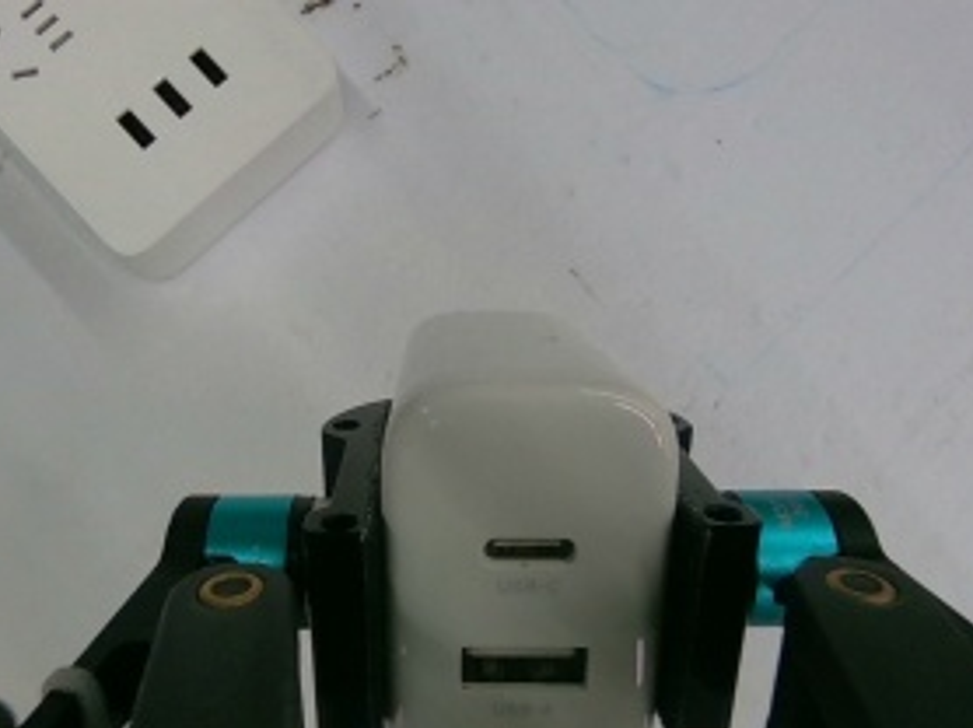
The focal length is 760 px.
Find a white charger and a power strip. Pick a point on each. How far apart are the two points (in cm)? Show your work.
White charger: at (530, 446), depth ≈ 7.7 cm
Power strip: at (166, 99), depth ≈ 22.1 cm
Gap across the image ≈ 12.8 cm
Depth gap = 22.1 − 7.7 = 14.4 cm
Distance = √(gap across the image² + depth gap²) = √(12.8² + 14.4²) = 19.3 cm
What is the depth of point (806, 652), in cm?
6.7
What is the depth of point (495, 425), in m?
0.077
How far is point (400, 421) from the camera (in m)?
0.079
